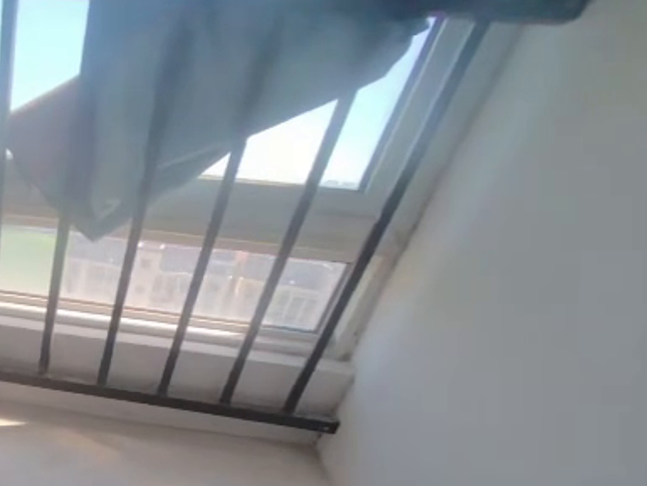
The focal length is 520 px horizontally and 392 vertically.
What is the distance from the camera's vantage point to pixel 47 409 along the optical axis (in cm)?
90.4

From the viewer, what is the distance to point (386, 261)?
3.609ft

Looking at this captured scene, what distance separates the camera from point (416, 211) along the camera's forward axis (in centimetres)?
107.3

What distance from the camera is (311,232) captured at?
1.115m

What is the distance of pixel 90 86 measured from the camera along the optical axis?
0.818m

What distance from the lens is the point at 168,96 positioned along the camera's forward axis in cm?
85.2

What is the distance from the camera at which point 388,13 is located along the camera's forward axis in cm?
93.0

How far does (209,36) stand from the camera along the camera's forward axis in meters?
0.859
